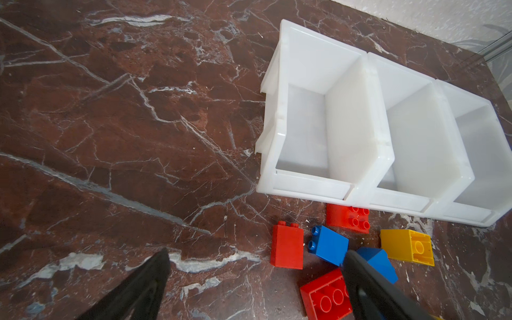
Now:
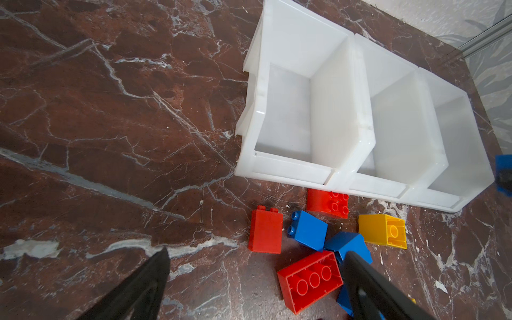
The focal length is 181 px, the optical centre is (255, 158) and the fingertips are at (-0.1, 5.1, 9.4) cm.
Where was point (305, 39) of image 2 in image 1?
[319, 60]
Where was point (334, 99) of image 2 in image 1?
[350, 115]
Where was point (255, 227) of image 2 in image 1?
[277, 242]
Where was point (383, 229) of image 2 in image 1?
[408, 244]
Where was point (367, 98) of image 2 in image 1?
[383, 114]
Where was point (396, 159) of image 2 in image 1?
[417, 172]
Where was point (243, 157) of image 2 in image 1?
[265, 175]
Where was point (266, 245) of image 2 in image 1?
[288, 260]
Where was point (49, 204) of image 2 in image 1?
[95, 221]
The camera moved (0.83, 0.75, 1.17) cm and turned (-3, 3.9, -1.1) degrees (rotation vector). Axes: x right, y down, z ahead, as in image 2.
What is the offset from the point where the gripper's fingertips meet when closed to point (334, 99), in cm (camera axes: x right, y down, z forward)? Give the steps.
In image 1: (350, 115)
Lens distortion: small
Corrected for the turn = (350, 115) rotated by (3, -3.9, 1.1) degrees = (337, 108)
Disparity in y = 108 - 99 = 9 px, too small to triangulate
Depth ~ 22.0 cm
Right of the camera ~ 9.7 cm
Down from the camera ~ -6.8 cm
From the fingertips = (right, down, depth) - fingertips = (9.7, -6.8, 22.0) - (-0.1, 5.1, 9.4) = (9.8, -11.9, 12.6) cm
If I closed now, would that point be between the fingertips? no
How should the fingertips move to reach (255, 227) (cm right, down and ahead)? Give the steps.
In image 1: (277, 242)
Lens distortion: small
Corrected for the turn = (277, 242) rotated by (3, -3.9, 1.1) degrees = (263, 231)
Disparity in x = 263 - 255 = 8 px, too small to triangulate
Depth ~ 18.7 cm
Right of the camera ~ 0.1 cm
Down from the camera ~ 6.7 cm
From the fingertips = (right, down, depth) - fingertips = (0.1, 6.7, 18.7) - (-0.1, 5.1, 9.4) = (0.2, 1.6, 9.3) cm
If I closed now, would that point be between the fingertips? no
